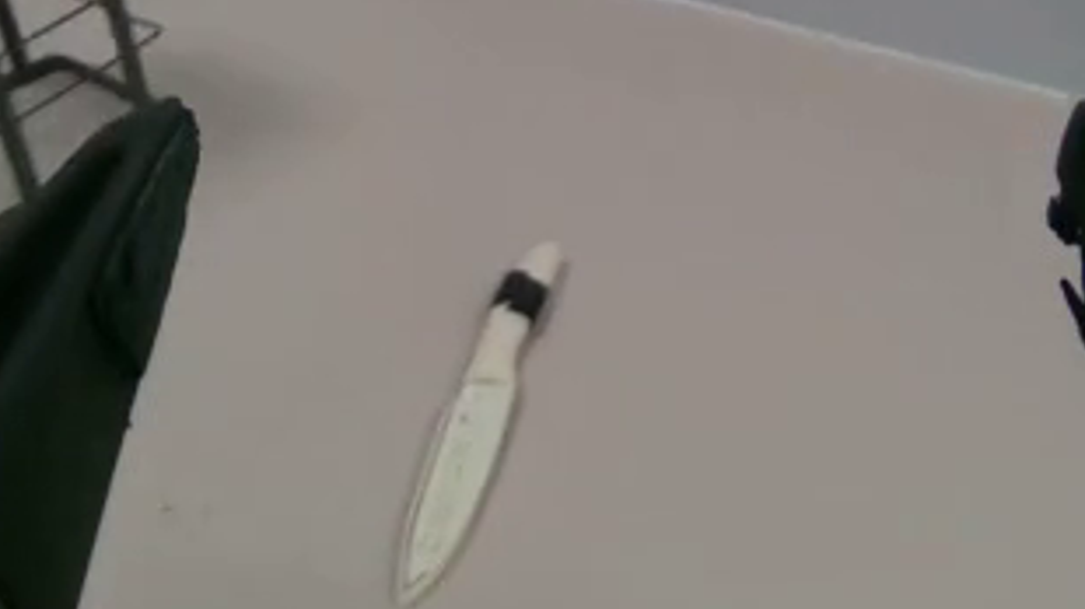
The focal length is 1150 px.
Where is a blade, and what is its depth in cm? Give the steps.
Location: (467, 446)
Edges: (407, 602), (490, 387)
Size in pixels = √((490 − 407)² + (602 − 387)²) = 230 px
True size ≈ 9.5 cm
Depth = focal length × true size ÷ size in pixels = 1150 × 9.5 ÷ 230 = 47.5 cm
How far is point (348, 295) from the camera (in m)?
0.541
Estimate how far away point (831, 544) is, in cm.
44.5
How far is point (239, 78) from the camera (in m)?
0.685
